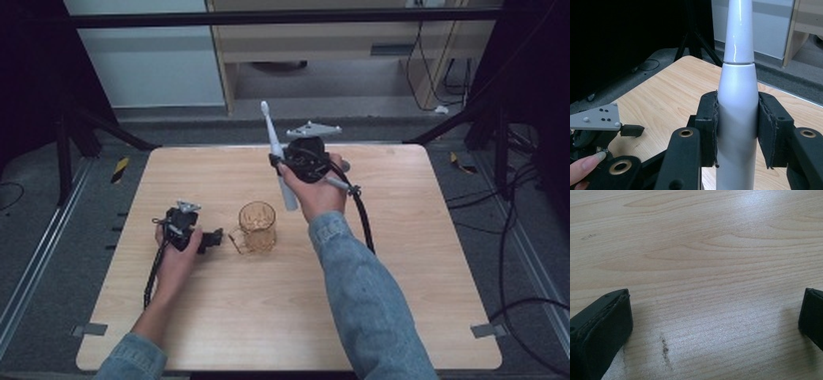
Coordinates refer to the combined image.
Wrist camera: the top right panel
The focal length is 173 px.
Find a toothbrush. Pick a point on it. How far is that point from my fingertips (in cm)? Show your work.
Where the fingertips would meet: pixel (735, 104), depth ≈ 11.2 cm
Toothbrush: pixel (737, 98), depth ≈ 8.7 cm
Ahead = object depth - fingertip depth = 8.7 - 11.2 = -2.5 cm
Right of the fingertips ≈ -0.1 cm
Down from the fingertips ≈ -0.5 cm
Straight-line distance = √(ahead² + right² + down²) = √((-2.5)² + (-0.1)² + (-0.5)²) = 2.6 cm
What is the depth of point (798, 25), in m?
1.169
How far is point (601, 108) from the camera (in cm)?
24.4
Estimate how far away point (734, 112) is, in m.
0.088
